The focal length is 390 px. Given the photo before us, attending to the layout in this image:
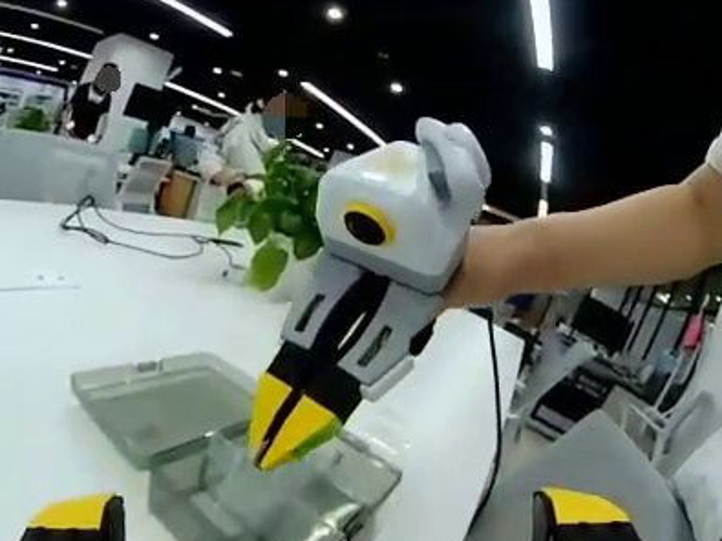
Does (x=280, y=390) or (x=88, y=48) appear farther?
(x=88, y=48)

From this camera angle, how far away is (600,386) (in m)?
2.39

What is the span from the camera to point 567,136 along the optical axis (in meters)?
3.74

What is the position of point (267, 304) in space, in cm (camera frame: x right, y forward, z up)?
(-17.7, 71.8, -6.3)

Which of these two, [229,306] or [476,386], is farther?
[476,386]

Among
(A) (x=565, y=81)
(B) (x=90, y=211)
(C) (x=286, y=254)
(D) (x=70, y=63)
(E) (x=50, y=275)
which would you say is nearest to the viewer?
(E) (x=50, y=275)

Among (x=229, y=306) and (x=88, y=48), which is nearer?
(x=229, y=306)

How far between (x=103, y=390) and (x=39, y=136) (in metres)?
1.03

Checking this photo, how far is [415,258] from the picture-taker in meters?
0.19

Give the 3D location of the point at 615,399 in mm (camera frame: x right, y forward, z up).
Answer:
(1875, 2240, -838)

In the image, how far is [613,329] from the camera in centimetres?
285.3

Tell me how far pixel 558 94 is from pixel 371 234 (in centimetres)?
394.7

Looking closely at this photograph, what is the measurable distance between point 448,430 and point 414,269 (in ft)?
1.26

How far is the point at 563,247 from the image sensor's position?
256 millimetres

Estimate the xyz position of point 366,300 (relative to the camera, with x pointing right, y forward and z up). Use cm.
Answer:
(0.3, 22.9, -1.8)

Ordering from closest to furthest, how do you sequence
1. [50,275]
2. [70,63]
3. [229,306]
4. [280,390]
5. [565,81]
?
[280,390], [50,275], [229,306], [565,81], [70,63]

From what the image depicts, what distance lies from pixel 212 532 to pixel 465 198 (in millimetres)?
211

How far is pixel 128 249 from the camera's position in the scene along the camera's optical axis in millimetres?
697

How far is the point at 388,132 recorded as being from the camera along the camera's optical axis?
17.763 ft

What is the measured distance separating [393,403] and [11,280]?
569mm

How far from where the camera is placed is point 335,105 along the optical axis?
516.9cm

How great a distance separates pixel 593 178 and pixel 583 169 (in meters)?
0.20

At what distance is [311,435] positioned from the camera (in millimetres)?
177
